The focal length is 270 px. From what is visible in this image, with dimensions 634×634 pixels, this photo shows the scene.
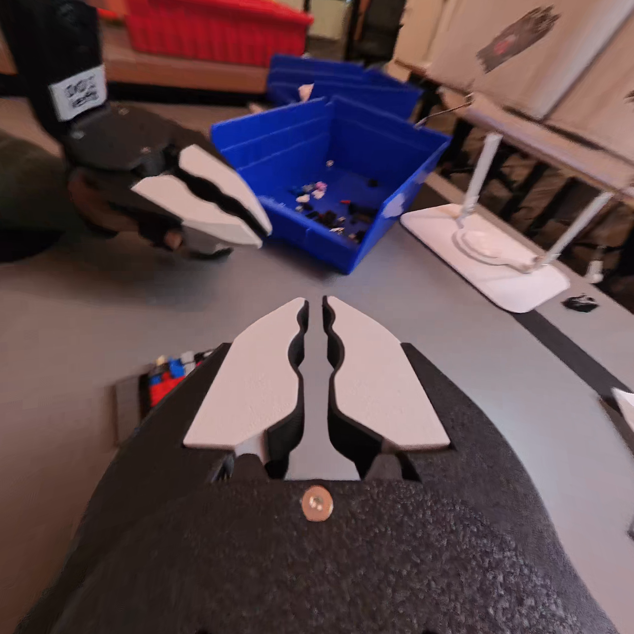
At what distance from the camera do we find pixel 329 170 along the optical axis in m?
0.50

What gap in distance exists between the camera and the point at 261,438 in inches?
2.58

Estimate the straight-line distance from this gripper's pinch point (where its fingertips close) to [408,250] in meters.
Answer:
0.28

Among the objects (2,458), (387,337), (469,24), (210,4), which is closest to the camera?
(387,337)

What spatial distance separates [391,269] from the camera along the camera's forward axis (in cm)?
34.9

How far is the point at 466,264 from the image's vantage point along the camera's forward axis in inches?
14.79

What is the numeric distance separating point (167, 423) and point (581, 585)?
87 millimetres

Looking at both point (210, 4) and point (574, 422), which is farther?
point (210, 4)

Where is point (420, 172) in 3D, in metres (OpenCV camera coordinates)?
(0.120, -0.167, 0.307)

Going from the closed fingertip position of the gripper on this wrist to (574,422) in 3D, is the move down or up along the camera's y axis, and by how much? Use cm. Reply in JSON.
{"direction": "down", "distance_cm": 10.7}

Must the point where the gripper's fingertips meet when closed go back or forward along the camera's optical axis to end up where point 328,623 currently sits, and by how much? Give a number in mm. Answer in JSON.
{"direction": "back", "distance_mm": 107}

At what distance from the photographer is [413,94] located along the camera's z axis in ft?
1.94

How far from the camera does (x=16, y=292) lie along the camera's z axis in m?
0.24

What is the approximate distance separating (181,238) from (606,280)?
240.1cm

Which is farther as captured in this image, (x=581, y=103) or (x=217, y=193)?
(x=581, y=103)

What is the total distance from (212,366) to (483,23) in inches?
18.38

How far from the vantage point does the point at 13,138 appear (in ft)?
0.77

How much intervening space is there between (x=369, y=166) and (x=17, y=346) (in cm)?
52.6

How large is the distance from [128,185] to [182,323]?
0.12 meters

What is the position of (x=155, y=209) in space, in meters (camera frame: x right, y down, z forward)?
(-0.112, -0.074, 0.184)

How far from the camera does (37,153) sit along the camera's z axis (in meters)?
0.24

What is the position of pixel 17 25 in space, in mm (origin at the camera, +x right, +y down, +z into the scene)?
(-149, -145, 132)

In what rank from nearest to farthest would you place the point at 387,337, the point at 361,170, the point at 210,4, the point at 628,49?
the point at 387,337 → the point at 628,49 → the point at 361,170 → the point at 210,4

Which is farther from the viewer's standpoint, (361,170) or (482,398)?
(361,170)

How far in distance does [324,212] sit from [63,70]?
295 mm

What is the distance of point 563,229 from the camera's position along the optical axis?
214.1 centimetres

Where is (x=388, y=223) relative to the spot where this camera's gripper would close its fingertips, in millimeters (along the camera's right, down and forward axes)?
(95, -115, 205)
